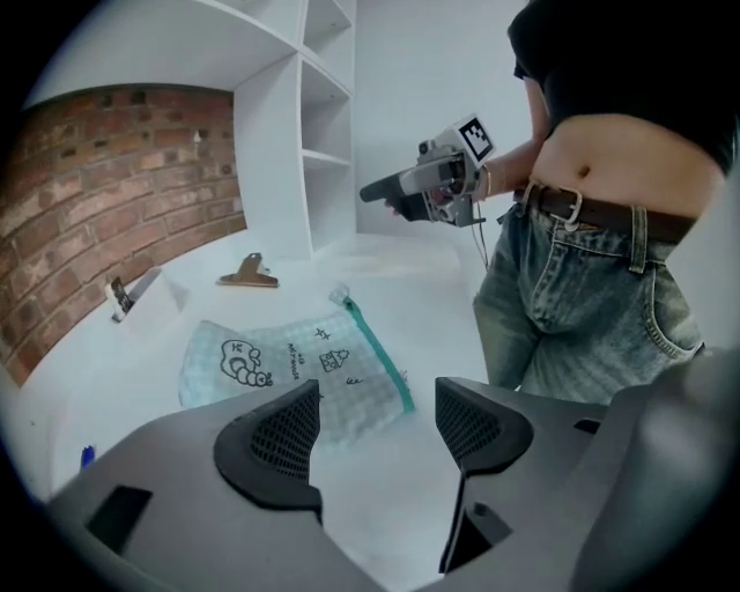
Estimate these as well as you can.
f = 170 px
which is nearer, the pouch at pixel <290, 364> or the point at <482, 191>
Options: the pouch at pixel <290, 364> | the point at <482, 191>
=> the pouch at pixel <290, 364>
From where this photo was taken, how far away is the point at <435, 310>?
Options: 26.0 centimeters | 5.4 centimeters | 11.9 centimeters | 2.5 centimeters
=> 26.0 centimeters
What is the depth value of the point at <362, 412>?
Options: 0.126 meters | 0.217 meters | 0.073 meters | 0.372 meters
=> 0.126 meters
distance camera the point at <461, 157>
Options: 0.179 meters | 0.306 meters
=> 0.179 meters
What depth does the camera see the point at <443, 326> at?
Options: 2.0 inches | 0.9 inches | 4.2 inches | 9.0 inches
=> 9.0 inches
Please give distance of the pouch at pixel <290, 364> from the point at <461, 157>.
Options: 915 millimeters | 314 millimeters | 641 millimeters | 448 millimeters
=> 314 millimeters
